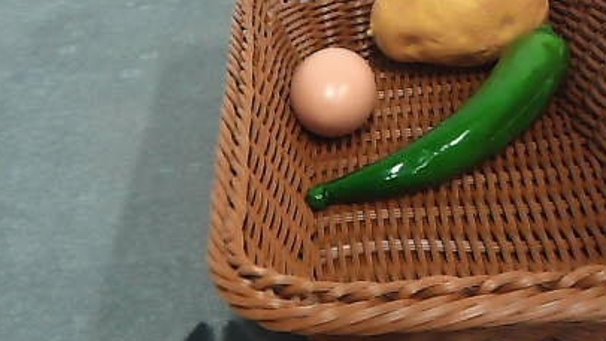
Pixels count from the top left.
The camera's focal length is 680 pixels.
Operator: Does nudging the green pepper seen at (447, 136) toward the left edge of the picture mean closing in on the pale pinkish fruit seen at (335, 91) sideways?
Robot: yes
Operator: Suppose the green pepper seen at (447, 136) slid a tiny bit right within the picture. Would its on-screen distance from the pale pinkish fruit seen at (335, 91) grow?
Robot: yes
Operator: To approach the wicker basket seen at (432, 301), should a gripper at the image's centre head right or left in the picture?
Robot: right
